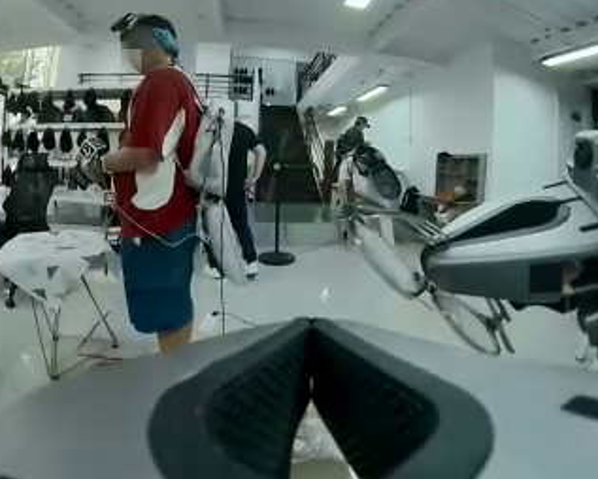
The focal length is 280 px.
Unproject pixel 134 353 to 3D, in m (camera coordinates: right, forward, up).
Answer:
(-0.934, 1.520, -0.692)

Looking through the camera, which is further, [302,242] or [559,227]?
[302,242]

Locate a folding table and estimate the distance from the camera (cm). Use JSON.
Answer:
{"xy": [59, 257], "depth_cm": 103.3}

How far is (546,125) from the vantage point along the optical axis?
2837 millimetres

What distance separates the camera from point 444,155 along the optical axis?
3.57 m

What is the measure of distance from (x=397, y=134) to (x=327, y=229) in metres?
2.33

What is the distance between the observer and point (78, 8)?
82.30 inches

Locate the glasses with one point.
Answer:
[440, 287]

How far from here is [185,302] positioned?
1.09m

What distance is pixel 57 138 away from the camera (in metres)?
2.44

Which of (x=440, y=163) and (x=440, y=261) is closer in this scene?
(x=440, y=261)

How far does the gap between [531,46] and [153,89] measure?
4396mm

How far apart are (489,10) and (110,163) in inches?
140.37

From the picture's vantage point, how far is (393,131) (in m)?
4.57

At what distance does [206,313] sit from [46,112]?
2.83 metres

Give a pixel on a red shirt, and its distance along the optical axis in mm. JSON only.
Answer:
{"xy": [159, 189], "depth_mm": 929}

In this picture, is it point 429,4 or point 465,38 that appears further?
point 465,38

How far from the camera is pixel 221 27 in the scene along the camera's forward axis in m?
2.62

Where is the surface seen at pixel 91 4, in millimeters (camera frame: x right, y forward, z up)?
(-2419, 2077, 2520)

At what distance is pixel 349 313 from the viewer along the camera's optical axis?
2124 millimetres
